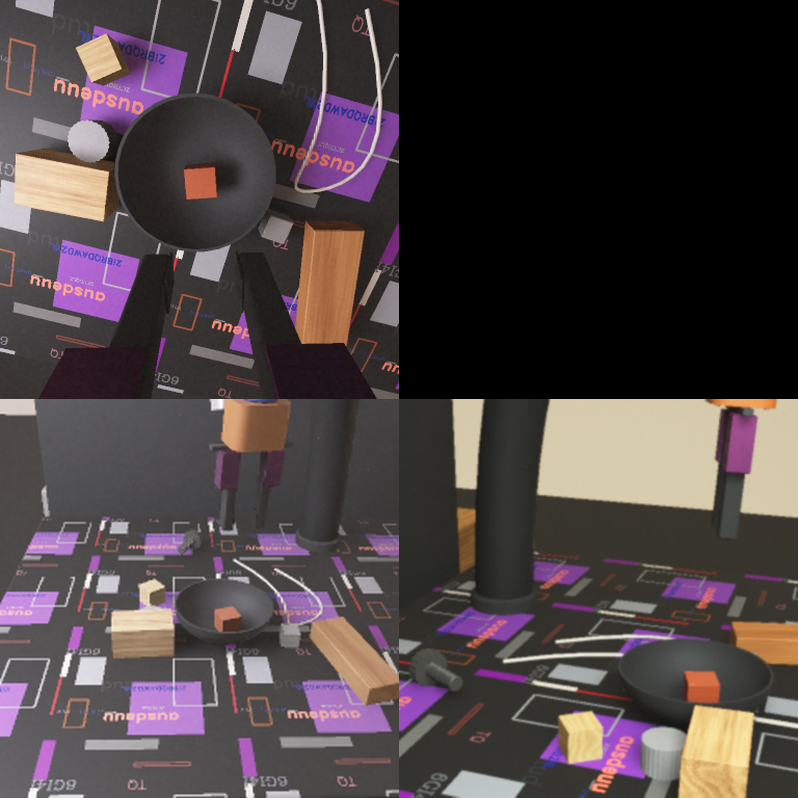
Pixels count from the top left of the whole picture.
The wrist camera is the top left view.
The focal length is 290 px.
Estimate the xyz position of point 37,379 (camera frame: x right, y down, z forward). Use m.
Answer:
(-0.773, 0.866, 1.416)

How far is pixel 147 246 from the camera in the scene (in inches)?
13.34

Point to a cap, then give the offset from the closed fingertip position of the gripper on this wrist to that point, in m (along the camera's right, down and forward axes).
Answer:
(92, 140), offset (-0.104, -0.090, 0.135)

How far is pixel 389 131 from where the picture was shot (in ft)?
0.965

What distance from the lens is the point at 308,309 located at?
318 millimetres

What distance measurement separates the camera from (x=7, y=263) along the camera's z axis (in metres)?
0.352

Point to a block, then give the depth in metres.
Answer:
(201,181), 0.281 metres

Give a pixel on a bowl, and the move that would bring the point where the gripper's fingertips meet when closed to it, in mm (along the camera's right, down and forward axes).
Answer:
(194, 142), offset (-7, -92, 155)

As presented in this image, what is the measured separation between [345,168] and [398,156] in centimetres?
5.5

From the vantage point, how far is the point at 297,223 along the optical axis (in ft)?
1.065

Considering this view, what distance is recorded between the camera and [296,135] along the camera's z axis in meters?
0.299

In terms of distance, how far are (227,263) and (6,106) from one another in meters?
0.288

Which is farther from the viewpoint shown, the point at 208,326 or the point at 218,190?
the point at 208,326

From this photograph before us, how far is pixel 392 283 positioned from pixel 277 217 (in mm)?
172

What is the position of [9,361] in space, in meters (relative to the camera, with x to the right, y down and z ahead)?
(-0.891, 0.767, 1.394)

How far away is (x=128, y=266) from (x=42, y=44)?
0.811 feet

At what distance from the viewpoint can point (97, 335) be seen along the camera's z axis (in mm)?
376

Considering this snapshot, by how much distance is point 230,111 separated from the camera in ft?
0.869

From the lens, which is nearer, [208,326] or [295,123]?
[295,123]
